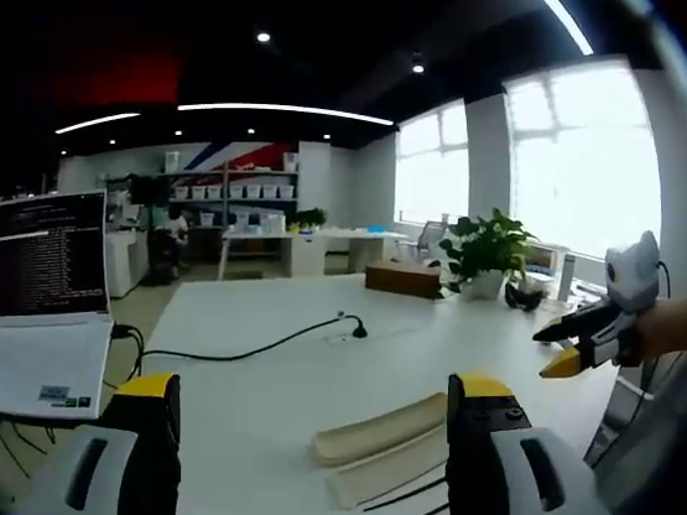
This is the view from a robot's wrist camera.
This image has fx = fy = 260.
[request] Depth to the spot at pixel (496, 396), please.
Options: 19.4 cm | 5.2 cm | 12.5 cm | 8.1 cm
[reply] 8.1 cm
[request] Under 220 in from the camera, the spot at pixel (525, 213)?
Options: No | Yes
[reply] Yes
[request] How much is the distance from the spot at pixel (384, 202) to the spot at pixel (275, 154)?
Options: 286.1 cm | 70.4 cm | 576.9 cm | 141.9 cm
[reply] 286.1 cm
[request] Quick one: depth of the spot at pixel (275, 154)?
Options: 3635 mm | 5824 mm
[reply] 5824 mm
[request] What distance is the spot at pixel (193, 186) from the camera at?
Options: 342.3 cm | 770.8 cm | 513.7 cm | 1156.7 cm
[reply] 513.7 cm
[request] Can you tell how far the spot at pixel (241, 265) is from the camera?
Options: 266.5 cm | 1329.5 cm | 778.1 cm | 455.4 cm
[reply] 455.4 cm
